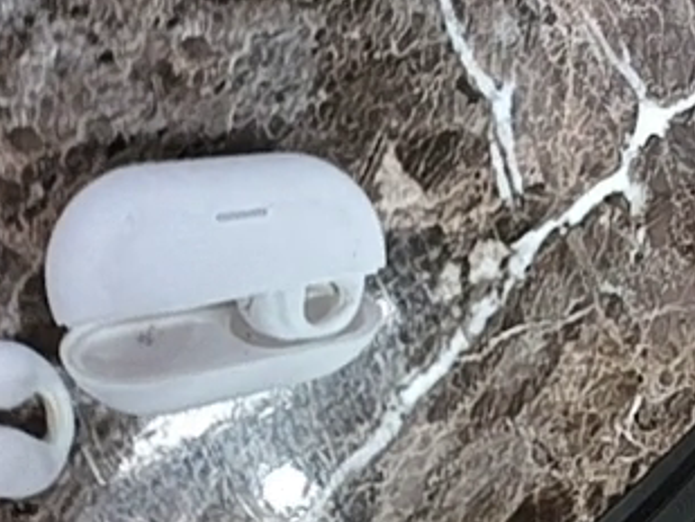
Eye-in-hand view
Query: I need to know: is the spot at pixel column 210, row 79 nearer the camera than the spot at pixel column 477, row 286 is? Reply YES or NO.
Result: YES
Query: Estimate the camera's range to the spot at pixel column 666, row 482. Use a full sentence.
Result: Seen from the camera, the spot at pixel column 666, row 482 lies at a depth of 251 mm.
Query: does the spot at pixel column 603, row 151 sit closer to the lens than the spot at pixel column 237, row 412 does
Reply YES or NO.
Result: NO
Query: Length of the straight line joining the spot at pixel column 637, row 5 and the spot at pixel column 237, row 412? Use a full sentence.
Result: The real-world distance between the spot at pixel column 637, row 5 and the spot at pixel column 237, row 412 is approximately 176 mm.
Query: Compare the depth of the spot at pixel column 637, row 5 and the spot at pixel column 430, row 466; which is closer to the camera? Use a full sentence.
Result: Of the spot at pixel column 637, row 5 and the spot at pixel column 430, row 466, the one in front from the camera's view is the spot at pixel column 430, row 466.
